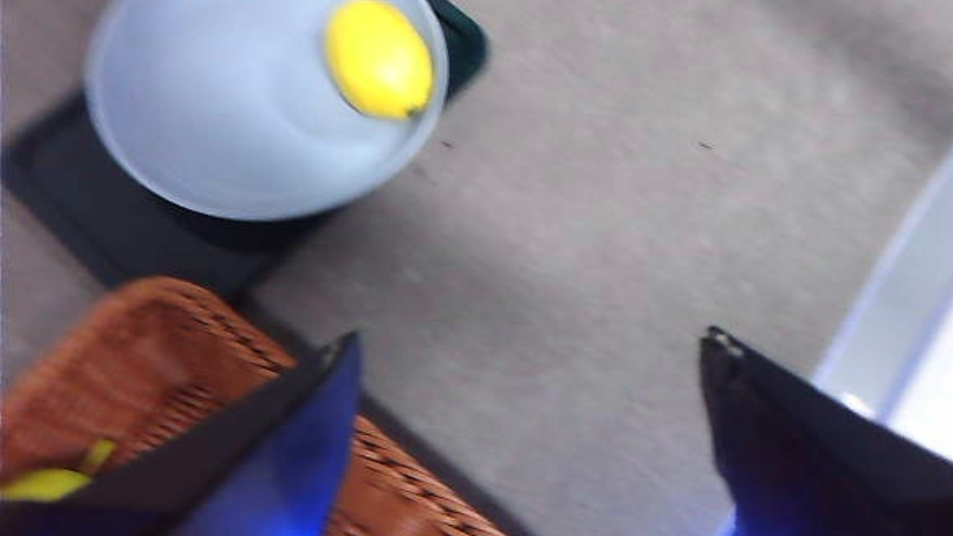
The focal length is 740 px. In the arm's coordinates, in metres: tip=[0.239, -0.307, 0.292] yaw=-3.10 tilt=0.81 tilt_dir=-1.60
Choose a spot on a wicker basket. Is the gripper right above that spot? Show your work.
Wicker basket: pixel (148, 353)
Where the gripper would land: (496, 492)
Offset right in the image ≈ -0.175 m
Offset up in the image ≈ 0.063 m
Image right, in the arm's axes = (cos(yaw), sin(yaw)) = (cos(-3.10), sin(-3.10)) = (-0.999, -0.042)
Image up, in the arm's axes = (-sin(yaw), cos(yaw)) = (0.042, -0.999)
Move = offset right × image right + offset up × image up = -0.175 × (-0.999, -0.042) + 0.063 × (0.042, -0.999) = (0.177, -0.056) m
Target = tip + move = (0.239, -0.307) + (0.177, -0.056) = (0.416, -0.363) m
Distance to move = √(0.177² + (-0.056)²) = 0.186 m
Lined up (within 0.02 m)? 0.186 ≥ 0.02, so no
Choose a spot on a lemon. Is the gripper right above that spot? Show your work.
Lemon: pixel (377, 57)
Where the gripper would land: (496, 492)
Offset right in the image ≈ -0.072 m
Offset up in the image ≈ 0.227 m
Image right, in the arm's axes = (cos(yaw), sin(yaw)) = (cos(-3.10), sin(-3.10)) = (-0.999, -0.042)
Image up, in the arm's axes = (-sin(yaw), cos(yaw)) = (0.042, -0.999)
Move = offset right × image right + offset up × image up = -0.072 × (-0.999, -0.042) + 0.227 × (0.042, -0.999) = (0.081, -0.224) m
Target = tip + move = (0.239, -0.307) + (0.081, -0.224) = (0.320, -0.531) m
Distance to move = √(0.081² + (-0.224)²) = 0.238 m
Lined up (within 0.02 m)? 0.238 ≥ 0.02, so no
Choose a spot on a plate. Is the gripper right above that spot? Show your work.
Plate: pixel (213, 91)
Where the gripper would land: (496, 492)
Offset right in the image ≈ -0.178 m
Offset up in the image ≈ 0.233 m
Image right, in the arm's axes = (cos(yaw), sin(yaw)) = (cos(-3.10), sin(-3.10)) = (-0.999, -0.042)
Image up, in the arm's axes = (-sin(yaw), cos(yaw)) = (0.042, -0.999)
Move = offset right × image right + offset up × image up = -0.178 × (-0.999, -0.042) + 0.233 × (0.042, -0.999) = (0.188, -0.225) m
Target = tip + move = (0.239, -0.307) + (0.188, -0.225) = (0.427, -0.532) m
Distance to move = √(0.188² + (-0.225)²) = 0.293 m
Lined up (within 0.02 m)? 0.293 ≥ 0.02, so no
